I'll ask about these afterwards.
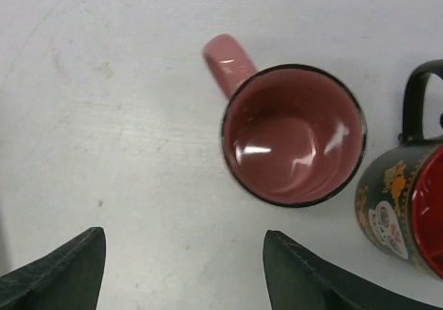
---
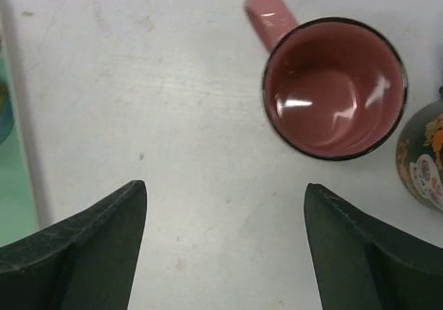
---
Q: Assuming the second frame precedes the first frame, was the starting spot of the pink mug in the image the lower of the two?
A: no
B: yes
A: A: no
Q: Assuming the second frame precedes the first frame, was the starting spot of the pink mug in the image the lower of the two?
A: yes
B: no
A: B: no
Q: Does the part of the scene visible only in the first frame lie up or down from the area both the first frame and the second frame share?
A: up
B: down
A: A: up
